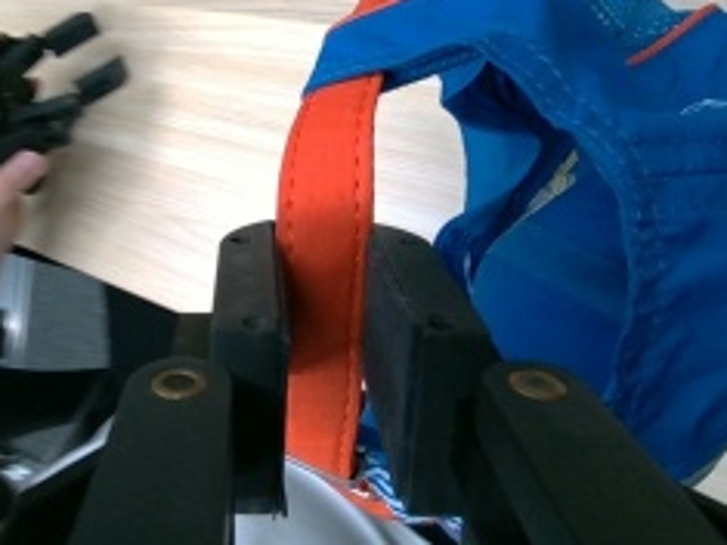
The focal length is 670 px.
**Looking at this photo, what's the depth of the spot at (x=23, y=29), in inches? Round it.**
21 inches.

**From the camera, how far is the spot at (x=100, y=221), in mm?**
514 millimeters.

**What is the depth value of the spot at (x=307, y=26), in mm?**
410 millimeters.

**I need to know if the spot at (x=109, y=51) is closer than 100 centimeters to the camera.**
Yes.

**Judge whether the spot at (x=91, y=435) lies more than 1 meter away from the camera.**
No.

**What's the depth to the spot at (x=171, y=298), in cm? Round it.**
49 centimeters.

